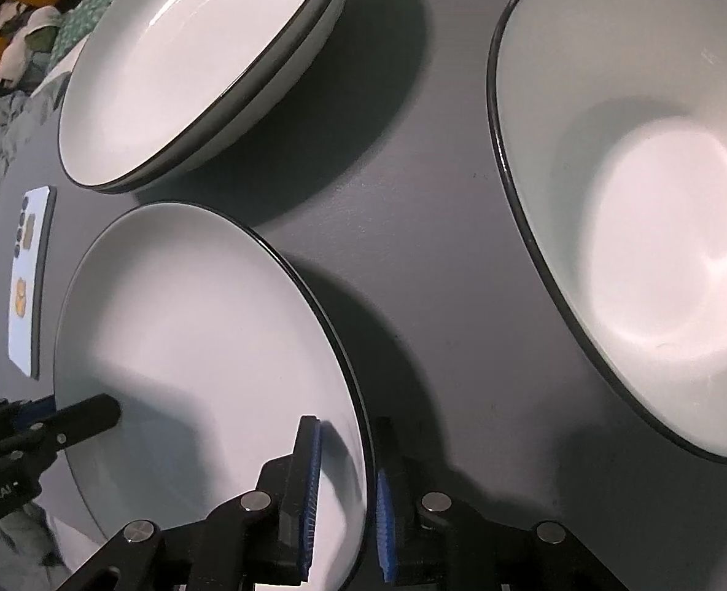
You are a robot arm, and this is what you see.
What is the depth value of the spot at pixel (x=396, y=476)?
3.2 in
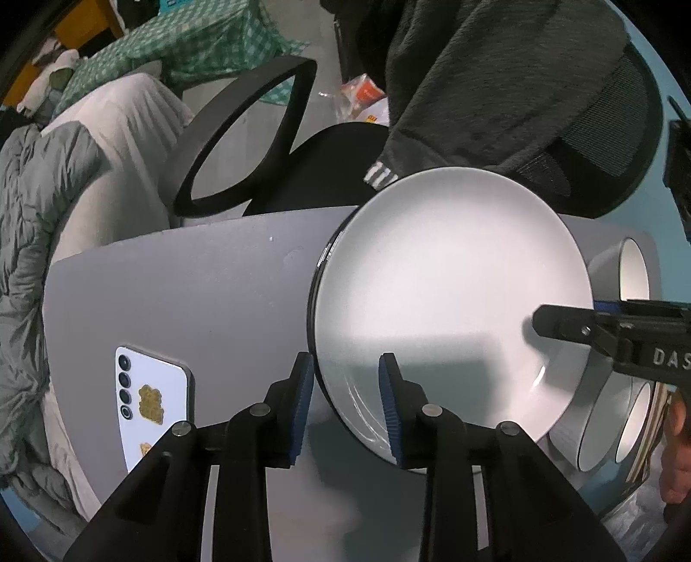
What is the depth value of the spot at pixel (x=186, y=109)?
26.6 in
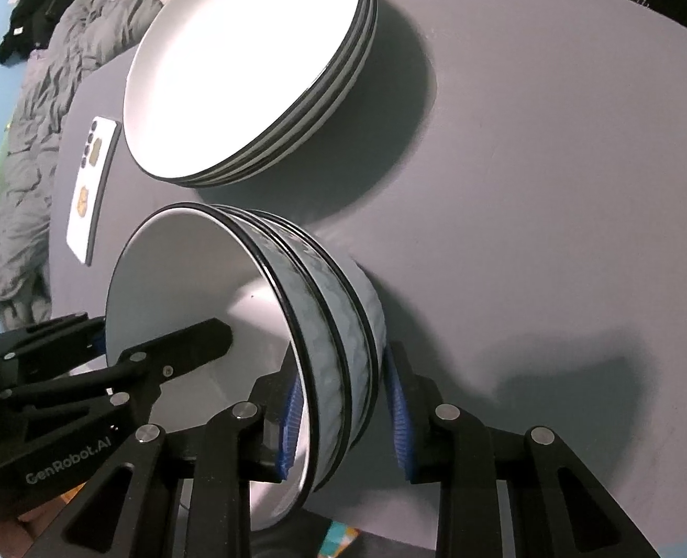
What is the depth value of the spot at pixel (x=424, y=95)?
5.0 in
